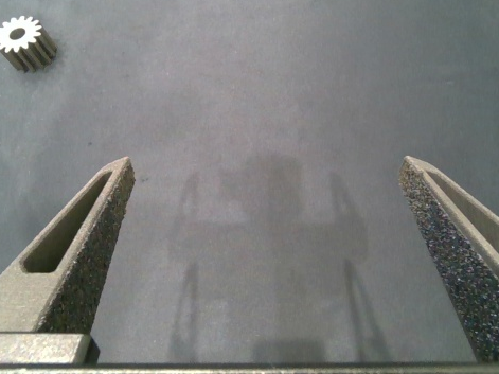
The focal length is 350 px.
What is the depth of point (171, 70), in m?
0.302
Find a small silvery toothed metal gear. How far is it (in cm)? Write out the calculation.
Location: (23, 43)
Opposite edges: (9, 60), (41, 27)
Apparent size = sqrt((41 - 9)^2 + (60 - 27)^2) = 46 px
True size ≈ 4.1 cm
Distance = focal length * true size / apparent size = 350 * 4.1 / 46 = 31.2 cm
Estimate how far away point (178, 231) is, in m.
0.243
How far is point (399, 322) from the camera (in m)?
0.210
